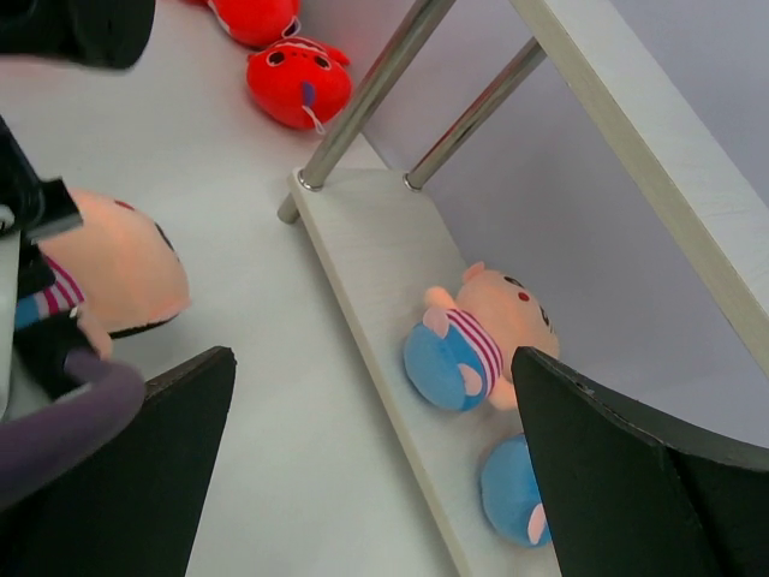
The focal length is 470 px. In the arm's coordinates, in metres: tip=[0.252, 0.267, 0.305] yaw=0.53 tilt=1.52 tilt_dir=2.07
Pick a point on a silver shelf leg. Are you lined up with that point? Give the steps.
Silver shelf leg: pixel (530, 54)
Going straight down, the gripper lands at: (159, 517)
Offset right in the picture: about 0.179 m
Offset up in the picture: about 0.392 m
Picture right, in the arm's axes = (cos(yaw), sin(yaw)) = (cos(0.53), sin(0.53)) = (0.863, 0.506)
Picture up, in the arm's axes = (-sin(yaw), cos(yaw)) = (-0.506, 0.863)
Move = offset right * picture right + offset up * picture up = 0.179 * (0.863, 0.506) + 0.392 * (-0.506, 0.863) = (-0.044, 0.429) m
Goal = tip + move = (0.252, 0.267) + (-0.044, 0.429) = (0.208, 0.696) m
Length of the move = sqrt((-0.044)^2 + 0.429^2) = 0.431 m
Lined up (within 0.02 m)? 0.431 >= 0.02, so no
